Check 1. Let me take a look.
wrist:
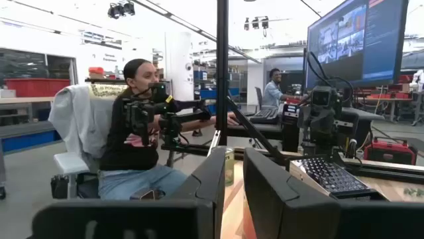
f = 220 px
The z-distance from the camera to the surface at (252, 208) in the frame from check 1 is 0.086 m.
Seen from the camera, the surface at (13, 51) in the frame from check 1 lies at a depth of 4.281 m.
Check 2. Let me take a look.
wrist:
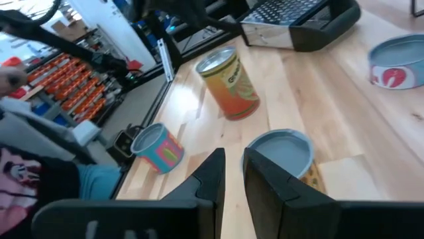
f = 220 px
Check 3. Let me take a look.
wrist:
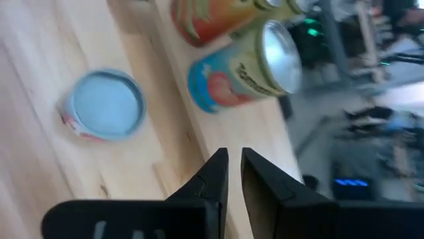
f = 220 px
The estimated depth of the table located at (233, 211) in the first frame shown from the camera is 0.483 m.
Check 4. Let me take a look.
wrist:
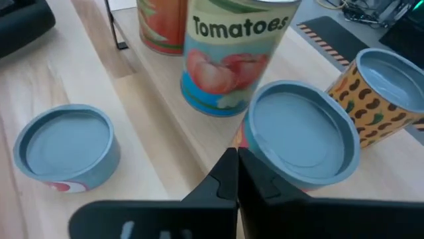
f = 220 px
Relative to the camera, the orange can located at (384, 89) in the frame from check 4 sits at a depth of 0.156 m.
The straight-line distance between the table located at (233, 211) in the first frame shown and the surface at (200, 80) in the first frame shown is 5.078 m.
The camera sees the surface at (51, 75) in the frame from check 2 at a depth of 3.226 m.
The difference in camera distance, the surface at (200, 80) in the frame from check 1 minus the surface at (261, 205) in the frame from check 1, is 5.322 m.
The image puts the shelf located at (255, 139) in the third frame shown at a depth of 0.312 m.
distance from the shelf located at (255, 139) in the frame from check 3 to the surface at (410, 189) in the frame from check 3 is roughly 3.159 m
